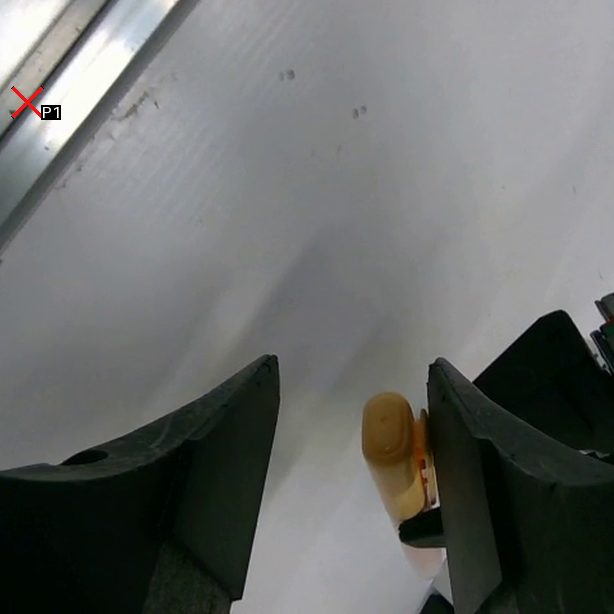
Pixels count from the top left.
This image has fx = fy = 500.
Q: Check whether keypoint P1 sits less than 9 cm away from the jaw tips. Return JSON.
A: {"value": false}
